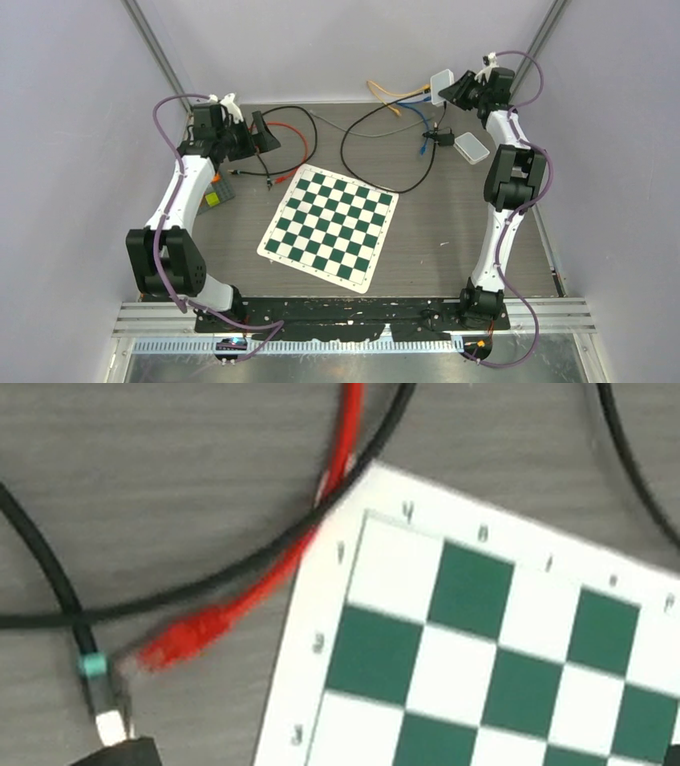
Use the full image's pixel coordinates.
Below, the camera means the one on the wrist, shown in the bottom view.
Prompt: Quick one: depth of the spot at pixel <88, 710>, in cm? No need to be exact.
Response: 31 centimetres

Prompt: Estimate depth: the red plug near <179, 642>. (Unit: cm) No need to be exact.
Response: 32 centimetres

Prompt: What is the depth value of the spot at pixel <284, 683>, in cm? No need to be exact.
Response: 34 centimetres

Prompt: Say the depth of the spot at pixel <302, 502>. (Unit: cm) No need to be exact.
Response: 35 centimetres

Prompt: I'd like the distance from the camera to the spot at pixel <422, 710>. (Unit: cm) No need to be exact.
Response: 36 centimetres

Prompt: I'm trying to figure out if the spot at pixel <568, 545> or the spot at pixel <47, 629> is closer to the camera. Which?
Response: The spot at pixel <47, 629>

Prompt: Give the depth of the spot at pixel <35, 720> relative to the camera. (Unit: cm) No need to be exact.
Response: 31 centimetres

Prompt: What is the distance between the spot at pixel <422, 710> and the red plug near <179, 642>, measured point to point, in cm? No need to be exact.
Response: 11 centimetres

